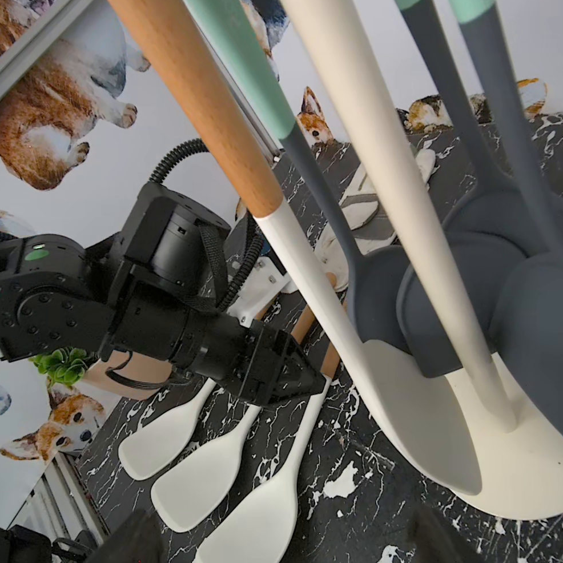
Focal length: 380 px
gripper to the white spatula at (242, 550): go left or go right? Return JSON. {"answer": "left"}
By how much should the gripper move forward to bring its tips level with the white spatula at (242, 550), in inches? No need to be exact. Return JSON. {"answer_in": 7}
